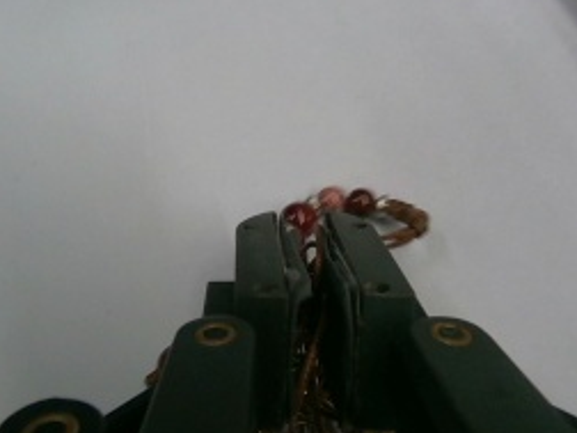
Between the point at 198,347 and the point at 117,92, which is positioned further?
the point at 117,92

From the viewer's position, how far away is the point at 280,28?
0.552 ft

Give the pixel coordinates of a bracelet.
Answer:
(346, 202)

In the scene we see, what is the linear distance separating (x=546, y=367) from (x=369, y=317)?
73 millimetres

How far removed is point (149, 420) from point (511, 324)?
0.341 feet

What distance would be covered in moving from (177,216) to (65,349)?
0.046 m

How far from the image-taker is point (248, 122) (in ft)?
0.500

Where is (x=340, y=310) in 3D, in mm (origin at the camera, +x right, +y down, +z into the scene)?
(8, 16, 83)

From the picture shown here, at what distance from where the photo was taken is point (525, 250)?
13.8cm

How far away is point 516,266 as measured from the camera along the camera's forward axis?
136mm

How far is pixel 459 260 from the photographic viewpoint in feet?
0.447

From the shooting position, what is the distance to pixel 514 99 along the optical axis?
15.8 centimetres

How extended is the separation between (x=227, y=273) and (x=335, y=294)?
49mm

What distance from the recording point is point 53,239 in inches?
5.35

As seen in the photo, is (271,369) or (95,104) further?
(95,104)

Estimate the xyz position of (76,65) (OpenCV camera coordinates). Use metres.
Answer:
(-0.070, -0.050, 0.160)

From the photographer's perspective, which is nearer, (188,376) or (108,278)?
(188,376)

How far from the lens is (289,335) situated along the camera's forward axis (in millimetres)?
80
